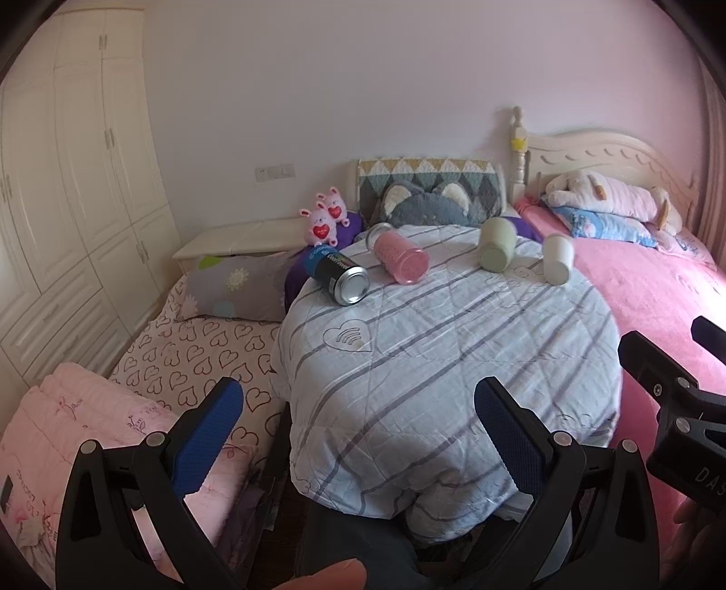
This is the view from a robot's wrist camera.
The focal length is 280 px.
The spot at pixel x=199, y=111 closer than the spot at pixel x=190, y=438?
no
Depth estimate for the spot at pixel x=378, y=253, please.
Close to 50.1cm.
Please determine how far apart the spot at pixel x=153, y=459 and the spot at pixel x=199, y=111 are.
That's roughly 196.4cm.
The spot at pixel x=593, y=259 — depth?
Roughly 75.1cm.
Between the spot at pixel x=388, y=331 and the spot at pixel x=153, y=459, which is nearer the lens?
The spot at pixel x=153, y=459.
